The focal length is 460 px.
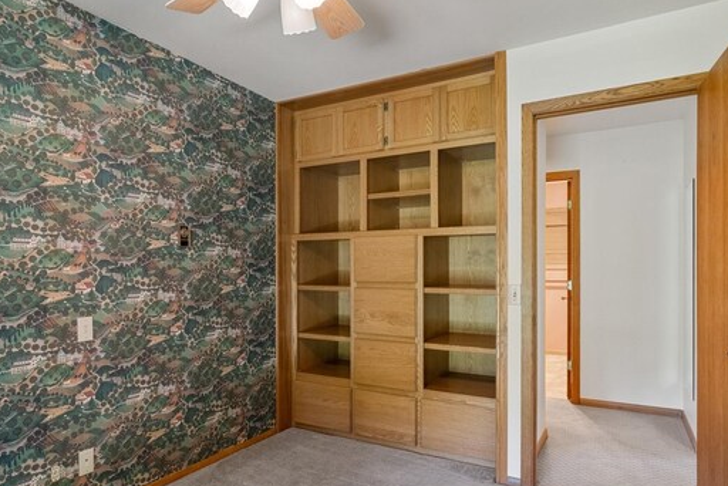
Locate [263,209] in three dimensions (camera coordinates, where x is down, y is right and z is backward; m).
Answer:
(-0.24, -0.74, -3.42)

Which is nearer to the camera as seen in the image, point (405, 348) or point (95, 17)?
point (95, 17)

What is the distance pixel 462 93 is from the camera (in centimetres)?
305

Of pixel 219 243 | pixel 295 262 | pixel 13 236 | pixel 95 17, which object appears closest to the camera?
pixel 13 236

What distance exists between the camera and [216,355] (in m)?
2.96

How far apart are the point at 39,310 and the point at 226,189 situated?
1344 mm

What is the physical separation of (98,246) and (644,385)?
13.8ft

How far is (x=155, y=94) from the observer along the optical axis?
263cm

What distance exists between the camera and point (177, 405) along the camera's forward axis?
268 centimetres

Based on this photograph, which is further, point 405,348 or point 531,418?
point 405,348

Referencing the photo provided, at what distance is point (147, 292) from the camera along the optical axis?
2534 mm

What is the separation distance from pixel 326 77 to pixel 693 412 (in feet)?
11.5

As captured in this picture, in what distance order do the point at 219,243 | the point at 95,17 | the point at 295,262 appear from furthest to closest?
the point at 295,262 → the point at 219,243 → the point at 95,17

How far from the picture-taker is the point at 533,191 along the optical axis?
2.64 meters

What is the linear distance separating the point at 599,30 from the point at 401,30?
1.03 m

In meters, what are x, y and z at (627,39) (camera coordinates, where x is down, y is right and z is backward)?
(-1.04, 1.34, -2.43)

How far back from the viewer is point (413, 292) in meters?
3.12

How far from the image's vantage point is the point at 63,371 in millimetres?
2129

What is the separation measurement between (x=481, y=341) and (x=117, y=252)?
2281mm

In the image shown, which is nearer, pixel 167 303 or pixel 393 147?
pixel 167 303

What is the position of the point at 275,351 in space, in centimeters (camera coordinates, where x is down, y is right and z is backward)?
(83, -68, -349)

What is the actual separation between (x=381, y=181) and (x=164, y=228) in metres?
1.60

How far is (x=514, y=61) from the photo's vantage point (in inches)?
107
